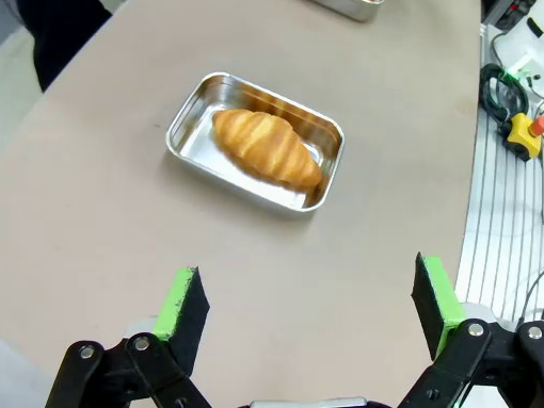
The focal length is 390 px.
### What depth would a depth sensor at the camera report for the golden croissant at (259, 139) (cm)?
Approximately 43.7 centimeters.

### What's the golden croissant at (259, 139)'s width (cm)?
Approximately 7.0 centimeters.

### How long is the golden croissant at (259, 139) in reality (cm)?
Approximately 12.6 centimeters.

